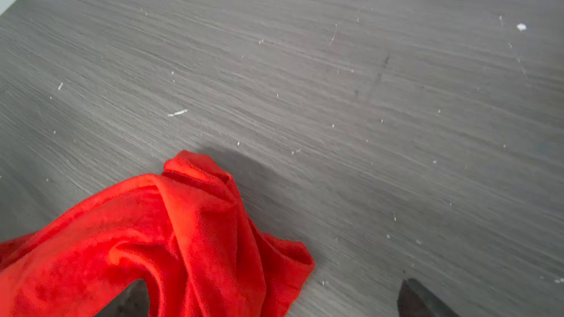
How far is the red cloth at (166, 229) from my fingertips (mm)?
99

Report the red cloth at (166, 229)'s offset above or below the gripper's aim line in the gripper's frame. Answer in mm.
down 32

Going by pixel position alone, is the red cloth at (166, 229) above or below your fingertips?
above

